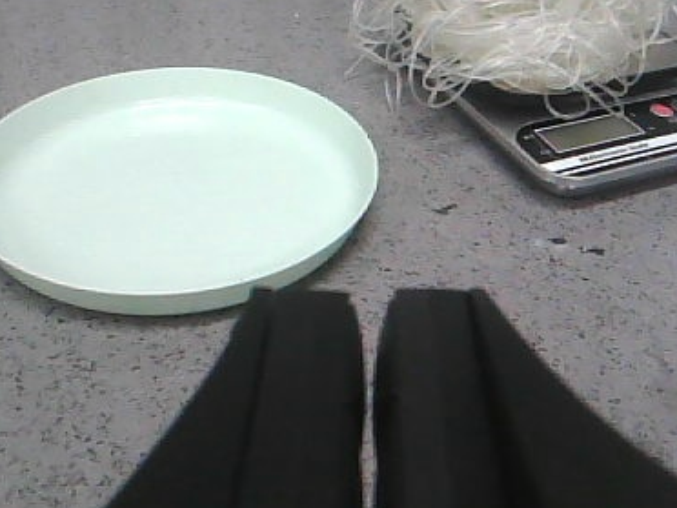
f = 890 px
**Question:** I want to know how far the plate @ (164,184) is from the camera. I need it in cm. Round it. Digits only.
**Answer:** 42

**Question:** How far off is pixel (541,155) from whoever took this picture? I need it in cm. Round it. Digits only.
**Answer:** 42

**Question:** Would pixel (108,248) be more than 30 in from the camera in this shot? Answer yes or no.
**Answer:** No

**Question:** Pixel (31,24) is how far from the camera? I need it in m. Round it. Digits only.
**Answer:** 0.57

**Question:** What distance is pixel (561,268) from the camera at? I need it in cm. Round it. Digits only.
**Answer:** 39

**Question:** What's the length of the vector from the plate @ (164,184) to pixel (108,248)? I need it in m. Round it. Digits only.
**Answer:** 0.05

